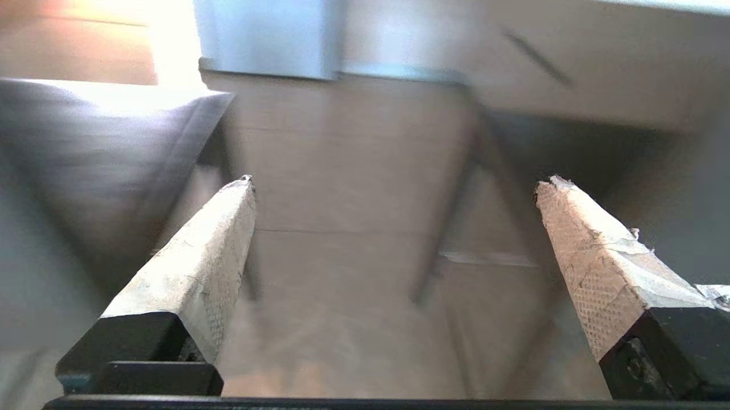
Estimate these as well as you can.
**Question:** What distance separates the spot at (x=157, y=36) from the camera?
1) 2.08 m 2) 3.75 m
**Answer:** 1) 2.08 m

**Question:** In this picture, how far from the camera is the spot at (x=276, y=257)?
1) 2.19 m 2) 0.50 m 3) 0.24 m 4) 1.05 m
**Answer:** 4) 1.05 m

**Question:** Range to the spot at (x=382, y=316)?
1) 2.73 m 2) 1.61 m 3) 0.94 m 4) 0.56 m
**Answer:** 3) 0.94 m

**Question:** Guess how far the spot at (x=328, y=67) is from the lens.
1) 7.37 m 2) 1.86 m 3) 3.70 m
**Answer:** 2) 1.86 m

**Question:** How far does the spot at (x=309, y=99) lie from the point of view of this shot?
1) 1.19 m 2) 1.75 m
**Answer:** 2) 1.75 m

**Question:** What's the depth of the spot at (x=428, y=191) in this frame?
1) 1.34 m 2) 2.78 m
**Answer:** 1) 1.34 m

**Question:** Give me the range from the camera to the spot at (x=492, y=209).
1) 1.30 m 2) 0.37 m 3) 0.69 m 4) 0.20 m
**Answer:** 1) 1.30 m

